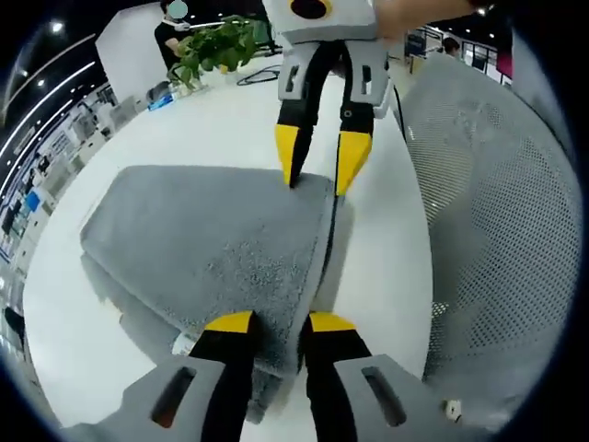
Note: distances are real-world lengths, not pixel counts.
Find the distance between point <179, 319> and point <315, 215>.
Around 13.1 cm, point to point.
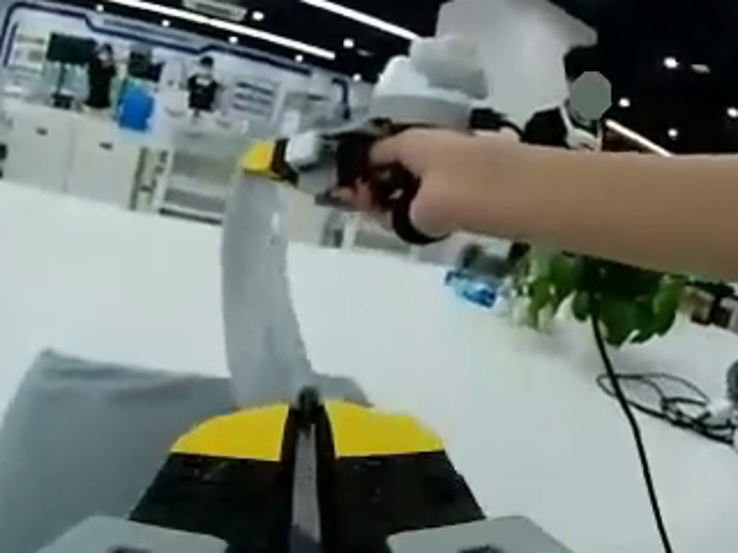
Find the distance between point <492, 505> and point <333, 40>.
Around 567.7 cm, point to point.
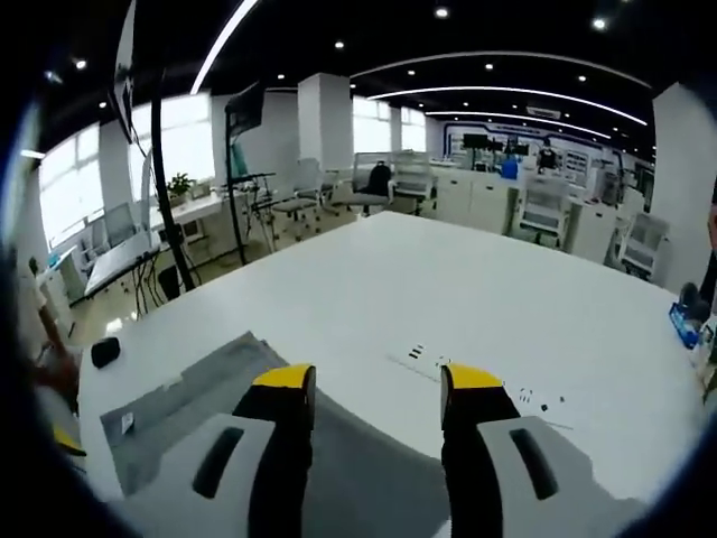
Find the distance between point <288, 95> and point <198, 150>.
Around 219.3 cm, point to point.
